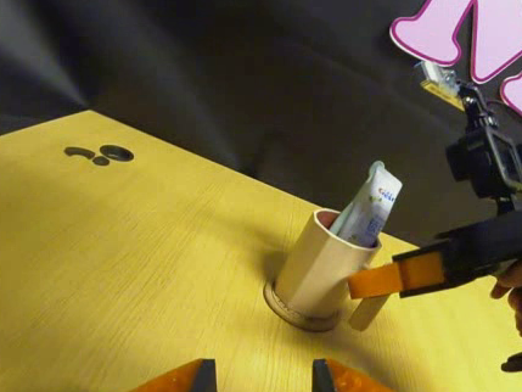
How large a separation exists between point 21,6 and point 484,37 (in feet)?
2.513

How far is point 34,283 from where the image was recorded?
11.20 inches

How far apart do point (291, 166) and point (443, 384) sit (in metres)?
0.463

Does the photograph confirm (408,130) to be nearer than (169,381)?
No

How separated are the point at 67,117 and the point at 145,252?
1.287 feet

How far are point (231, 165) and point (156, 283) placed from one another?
14.64 inches

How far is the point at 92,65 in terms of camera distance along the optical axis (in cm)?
60.3

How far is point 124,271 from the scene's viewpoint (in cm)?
35.6

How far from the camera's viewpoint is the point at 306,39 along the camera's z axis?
53.5cm

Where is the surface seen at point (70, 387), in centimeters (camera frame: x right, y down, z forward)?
(-13.2, 14.9, 21.4)

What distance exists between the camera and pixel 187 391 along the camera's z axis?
0.124m

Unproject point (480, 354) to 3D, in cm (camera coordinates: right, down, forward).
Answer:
(29.8, 25.0, 43.3)

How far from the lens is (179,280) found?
1.241ft

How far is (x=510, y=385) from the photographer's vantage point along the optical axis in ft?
1.247

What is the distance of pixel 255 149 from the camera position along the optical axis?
2.185 ft

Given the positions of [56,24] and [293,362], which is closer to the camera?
[293,362]

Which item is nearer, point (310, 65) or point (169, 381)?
point (169, 381)
